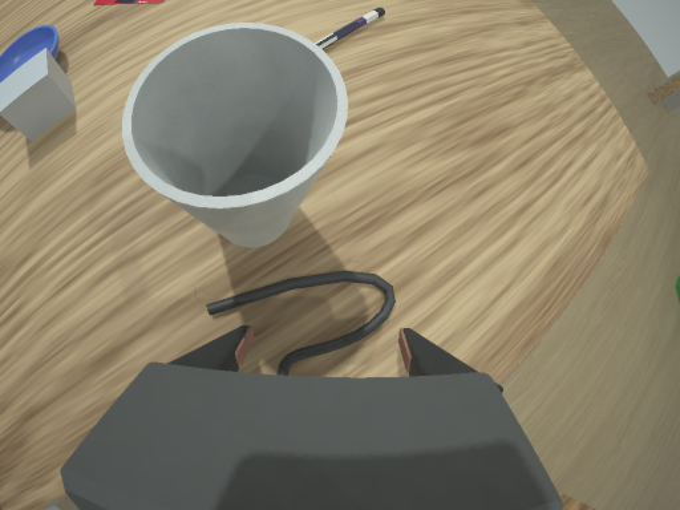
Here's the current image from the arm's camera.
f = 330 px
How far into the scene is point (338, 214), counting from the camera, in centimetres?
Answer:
19.3 centimetres
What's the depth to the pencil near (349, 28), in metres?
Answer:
0.211 metres
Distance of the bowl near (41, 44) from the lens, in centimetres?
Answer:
15.6 centimetres
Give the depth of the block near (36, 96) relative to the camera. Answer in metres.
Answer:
0.130 metres
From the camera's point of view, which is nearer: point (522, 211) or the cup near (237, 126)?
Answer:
The cup near (237, 126)
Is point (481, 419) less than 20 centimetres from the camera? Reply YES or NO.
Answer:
YES
